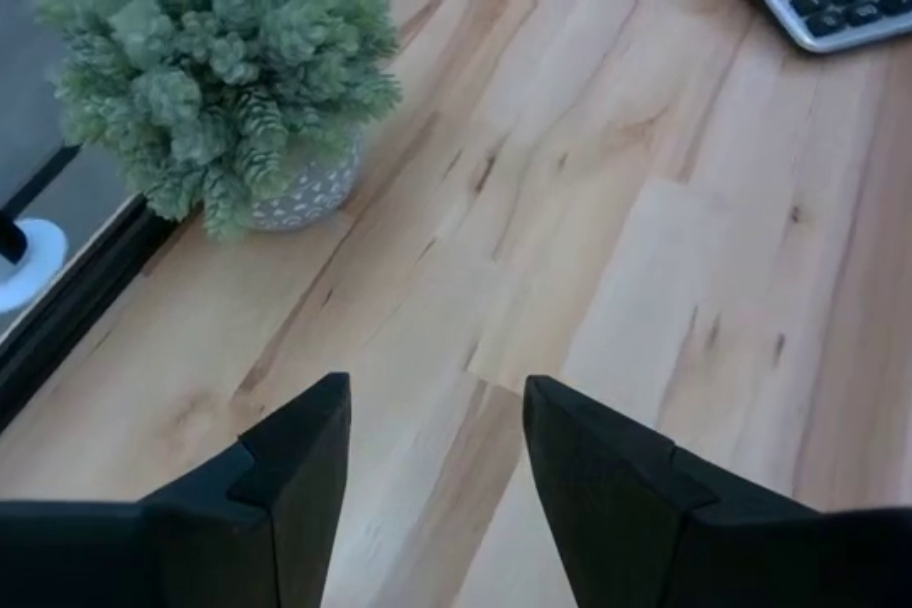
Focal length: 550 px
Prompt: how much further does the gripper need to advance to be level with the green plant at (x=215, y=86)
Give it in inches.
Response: 5.9 inches forward.

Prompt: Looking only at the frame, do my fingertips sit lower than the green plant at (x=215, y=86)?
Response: Yes.

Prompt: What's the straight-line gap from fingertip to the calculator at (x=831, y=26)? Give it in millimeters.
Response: The gap is 374 millimeters.

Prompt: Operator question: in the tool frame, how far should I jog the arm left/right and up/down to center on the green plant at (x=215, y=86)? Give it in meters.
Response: The gripper should go 0.085 meters left and 0.065 meters up.

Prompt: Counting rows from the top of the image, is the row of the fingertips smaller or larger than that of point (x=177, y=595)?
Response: The row number is smaller for the fingertips.

